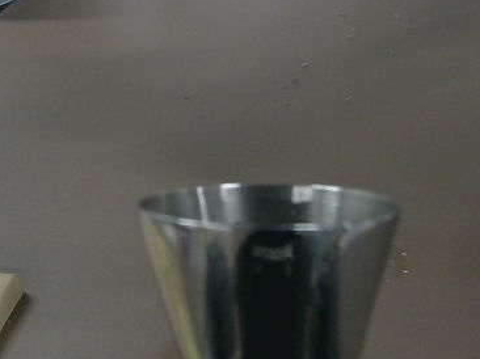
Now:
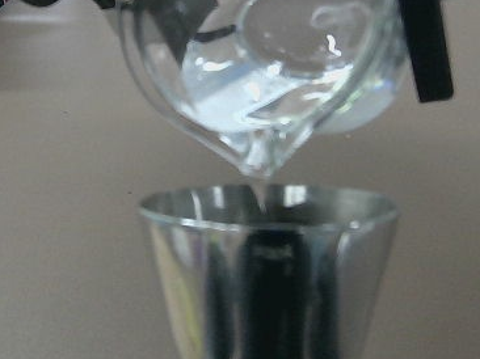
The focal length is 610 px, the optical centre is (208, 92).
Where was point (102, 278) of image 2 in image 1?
[156, 168]
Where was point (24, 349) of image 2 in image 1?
[88, 218]
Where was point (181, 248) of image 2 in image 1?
moved
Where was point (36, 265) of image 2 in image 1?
[100, 157]
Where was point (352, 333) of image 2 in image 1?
on the gripper
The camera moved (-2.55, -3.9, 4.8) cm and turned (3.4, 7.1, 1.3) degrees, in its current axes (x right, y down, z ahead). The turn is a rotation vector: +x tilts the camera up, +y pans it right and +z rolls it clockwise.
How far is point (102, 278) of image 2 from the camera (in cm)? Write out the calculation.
In image 1: (156, 168)
Lens distortion: small
With the camera's turn undone = (156, 168) rotated by (-3.4, -7.1, -1.3) degrees = (80, 209)
Shift in y = 209 - 278 = -69 px
Pixels from centre = 209 - 92 = 117 px
Depth = (focal length · move down - pixels from centre · move ahead) / shift = (610 · (-3.9) - 117 · 4.8) / (-69) = (-2379 - 561.6) / (-69) = -2940.6 / (-69) = 42.6 cm
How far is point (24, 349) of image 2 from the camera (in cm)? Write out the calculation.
In image 1: (88, 218)
Lens distortion: small
With the camera's turn undone = (88, 218) rotated by (-3.4, -7.1, -1.3) degrees = (8, 265)
Shift in y = 265 - 349 = -84 px
Pixels from centre = 265 - 92 = 173 px
Depth = (focal length · move down - pixels from centre · move ahead) / shift = (610 · (-3.9) - 173 · 4.8) / (-84) = (-2379 - 830.4) / (-84) = -3209.4 / (-84) = 38.2 cm
